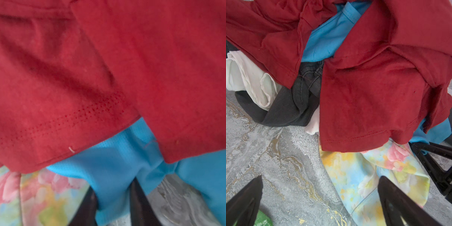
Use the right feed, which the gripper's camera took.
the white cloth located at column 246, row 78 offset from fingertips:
left 96 mm, then up 48 mm, then forward 109 mm
